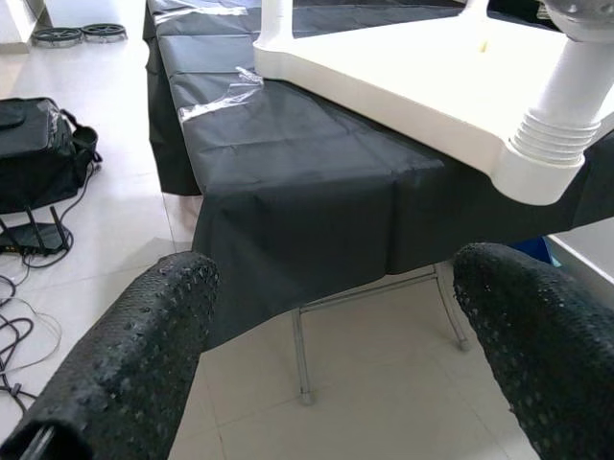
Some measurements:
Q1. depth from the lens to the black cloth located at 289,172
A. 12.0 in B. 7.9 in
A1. A.

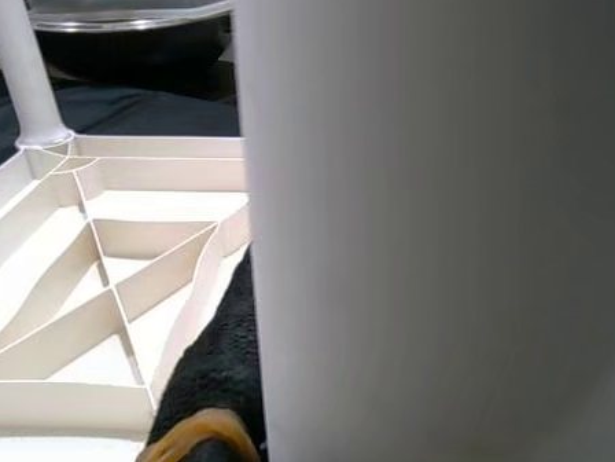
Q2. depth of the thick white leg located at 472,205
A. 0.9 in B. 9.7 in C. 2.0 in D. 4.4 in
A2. C.

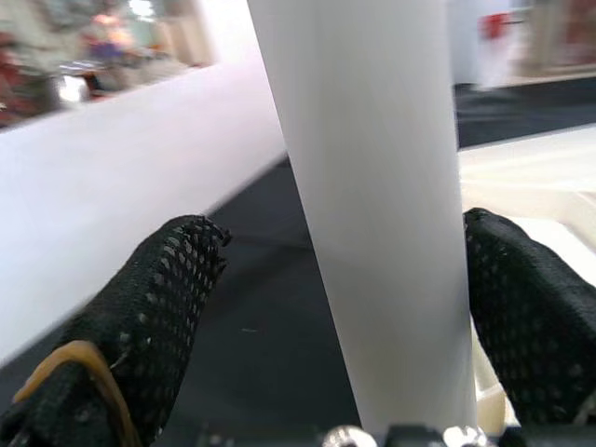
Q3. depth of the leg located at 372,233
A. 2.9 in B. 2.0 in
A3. A.

